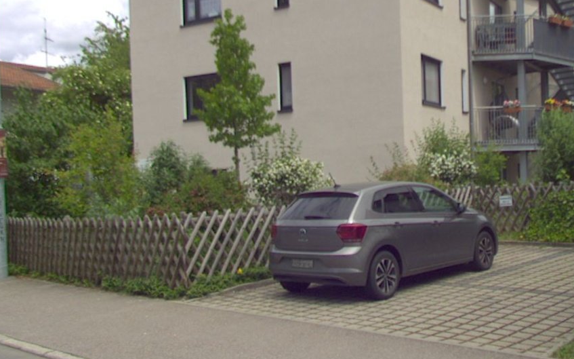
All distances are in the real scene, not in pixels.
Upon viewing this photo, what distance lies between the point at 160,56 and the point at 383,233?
47.8 ft

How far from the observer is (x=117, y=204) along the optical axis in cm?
1194

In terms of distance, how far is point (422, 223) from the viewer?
8.87 metres

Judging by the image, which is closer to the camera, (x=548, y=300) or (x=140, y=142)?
(x=548, y=300)

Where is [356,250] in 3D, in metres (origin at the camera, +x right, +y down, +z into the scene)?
(0.85, 0.82, 8.06)

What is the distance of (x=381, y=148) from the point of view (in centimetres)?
1693

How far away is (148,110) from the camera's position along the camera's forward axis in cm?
2159

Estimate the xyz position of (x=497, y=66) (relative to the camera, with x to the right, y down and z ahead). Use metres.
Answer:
(7.04, -3.66, 22.10)

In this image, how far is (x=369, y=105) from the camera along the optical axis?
1715cm

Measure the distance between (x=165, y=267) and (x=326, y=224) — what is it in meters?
2.65

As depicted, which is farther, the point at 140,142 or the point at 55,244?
the point at 140,142

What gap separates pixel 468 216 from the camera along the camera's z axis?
965cm

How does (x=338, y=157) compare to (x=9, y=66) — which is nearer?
(x=338, y=157)

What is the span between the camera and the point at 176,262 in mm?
9343

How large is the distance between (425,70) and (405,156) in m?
2.94

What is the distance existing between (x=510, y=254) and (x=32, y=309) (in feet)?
25.5

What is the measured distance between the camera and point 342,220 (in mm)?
8263

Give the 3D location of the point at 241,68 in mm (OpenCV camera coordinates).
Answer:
(-869, -2132, 13531)

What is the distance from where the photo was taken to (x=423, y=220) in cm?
901

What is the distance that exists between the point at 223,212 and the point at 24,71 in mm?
40849

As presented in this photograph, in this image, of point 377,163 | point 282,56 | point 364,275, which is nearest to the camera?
point 364,275

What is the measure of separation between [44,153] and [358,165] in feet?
24.7

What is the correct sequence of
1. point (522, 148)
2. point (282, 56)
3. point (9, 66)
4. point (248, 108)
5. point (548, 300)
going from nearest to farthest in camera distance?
1. point (548, 300)
2. point (248, 108)
3. point (282, 56)
4. point (522, 148)
5. point (9, 66)
